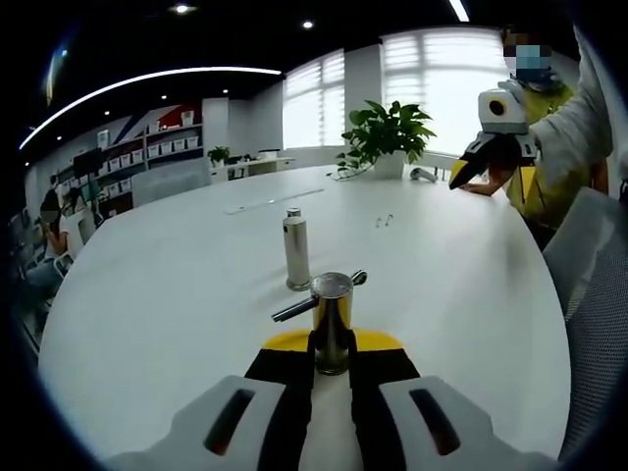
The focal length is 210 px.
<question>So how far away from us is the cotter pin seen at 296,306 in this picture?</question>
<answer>The camera is separated from the cotter pin seen at 296,306 by 8.6 cm.</answer>
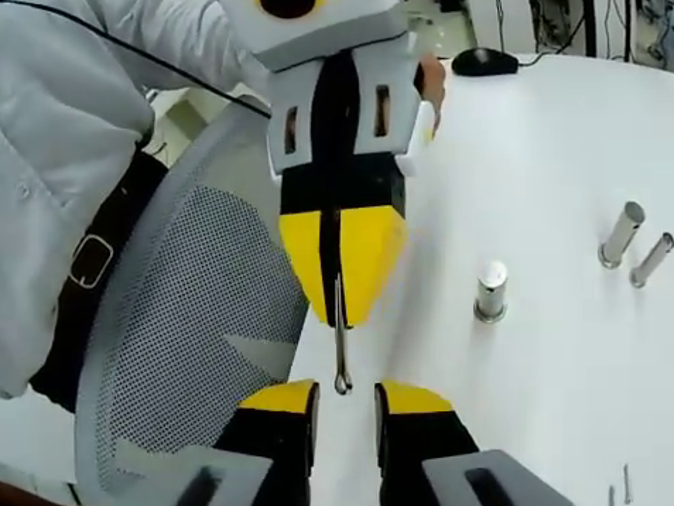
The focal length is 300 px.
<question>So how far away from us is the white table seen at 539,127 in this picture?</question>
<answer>The camera is separated from the white table seen at 539,127 by 27.3 cm.</answer>
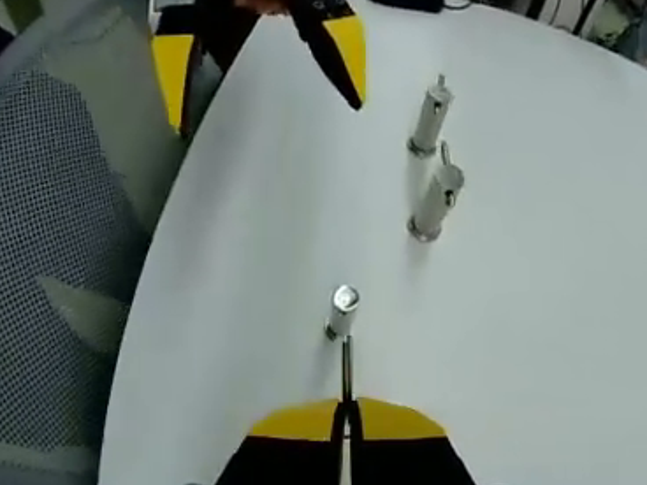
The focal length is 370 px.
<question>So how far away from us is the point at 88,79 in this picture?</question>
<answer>The camera is separated from the point at 88,79 by 22.9 cm.</answer>
